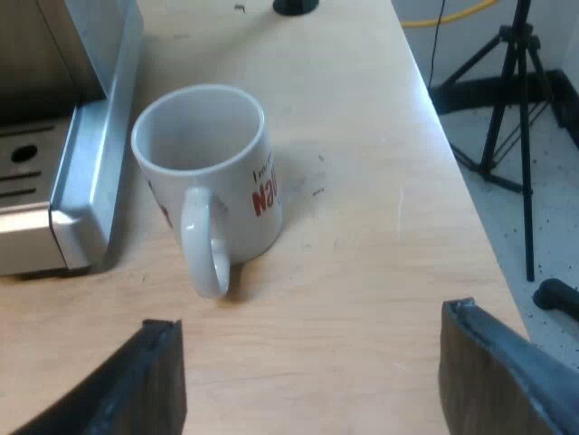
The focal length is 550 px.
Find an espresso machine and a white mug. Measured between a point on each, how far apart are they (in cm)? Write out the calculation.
Espresso machine: at (69, 52), depth ≈ 40.4 cm
White mug: at (200, 142), depth ≈ 38.6 cm
Difference across the image ≈ 11.9 cm
Depth difference = 40.4 − 38.6 = 1.8 cm
Total distance = √(difference across the image² + depth difference²) = √(11.9² + 1.8²) = 12.0 cm
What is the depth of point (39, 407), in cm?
33.0
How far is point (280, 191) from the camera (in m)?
0.425
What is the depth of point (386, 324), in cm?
34.3
